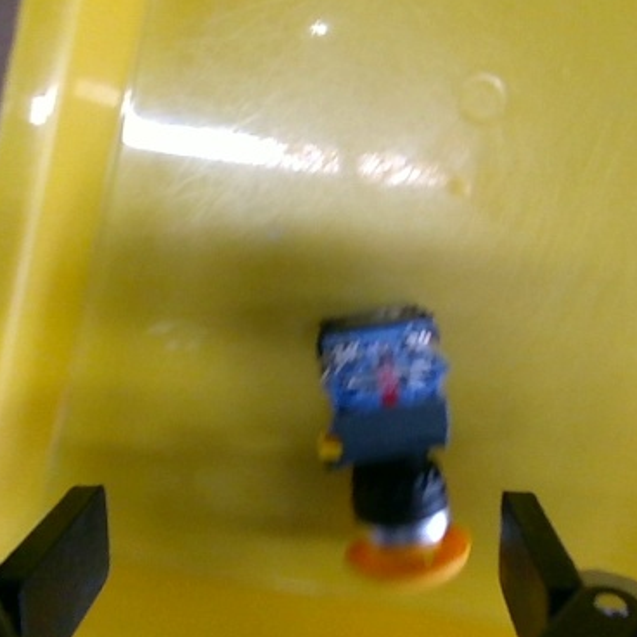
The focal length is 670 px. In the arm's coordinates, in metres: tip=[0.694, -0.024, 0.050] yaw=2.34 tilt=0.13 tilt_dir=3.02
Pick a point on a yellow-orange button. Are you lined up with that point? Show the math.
Yellow-orange button: pixel (386, 424)
Going straight down, the gripper lands at: (302, 441)
Gap right in the image ≈ 0.024 m
Gap up in the image ≈ 0.012 m
Image right, in the arm's axes = (cos(yaw), sin(yaw)) = (cos(2.34), sin(2.34)) = (-0.696, 0.718)
Image up, in the arm's axes = (-sin(yaw), cos(yaw)) = (-0.718, -0.696)
Move = gap right × image right + gap up × image up = 0.024 × (-0.696, 0.718) + 0.012 × (-0.718, -0.696) = (-0.025, 0.009) m
Goal = tip + move = (0.694, -0.024) + (-0.025, 0.009) = (0.669, -0.015) m
Distance to move = √((-0.025)² + 0.009²) = 0.027 m
Lined up (within 0.02 m)? 0.027 ≥ 0.02, so no
